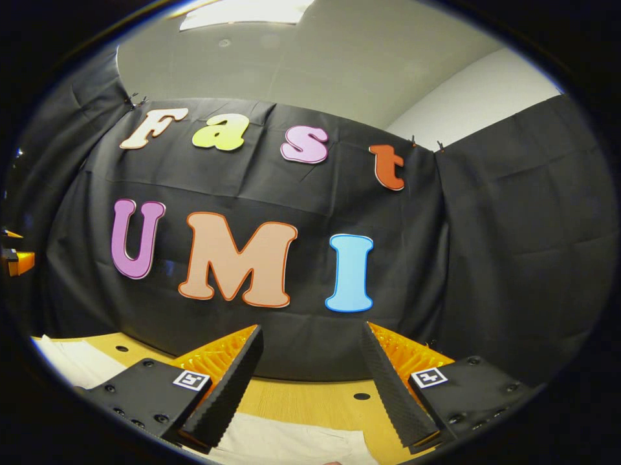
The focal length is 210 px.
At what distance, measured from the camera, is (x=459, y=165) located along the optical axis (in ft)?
2.763

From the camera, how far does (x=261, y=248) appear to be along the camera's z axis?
589 millimetres

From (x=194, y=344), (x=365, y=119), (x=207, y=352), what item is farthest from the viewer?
(x=365, y=119)

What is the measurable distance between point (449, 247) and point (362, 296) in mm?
513

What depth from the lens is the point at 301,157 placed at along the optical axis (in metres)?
0.697

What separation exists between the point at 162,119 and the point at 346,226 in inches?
36.62

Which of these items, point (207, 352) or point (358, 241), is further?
point (358, 241)

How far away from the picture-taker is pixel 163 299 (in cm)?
50.1

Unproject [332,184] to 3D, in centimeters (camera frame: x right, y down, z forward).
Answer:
(7.5, -19.0, 70.0)

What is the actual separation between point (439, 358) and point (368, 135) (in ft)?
3.247

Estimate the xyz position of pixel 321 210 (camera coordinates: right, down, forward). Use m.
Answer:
(0.036, -0.079, 0.661)

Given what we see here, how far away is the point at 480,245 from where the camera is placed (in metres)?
0.652

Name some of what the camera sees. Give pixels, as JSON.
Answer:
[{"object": "black cloth wall", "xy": [512, 246]}]

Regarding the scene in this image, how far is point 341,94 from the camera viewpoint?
1.649m

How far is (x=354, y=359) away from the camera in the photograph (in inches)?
22.90

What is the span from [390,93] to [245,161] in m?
1.961

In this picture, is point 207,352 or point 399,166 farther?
point 399,166

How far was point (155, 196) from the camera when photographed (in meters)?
0.538
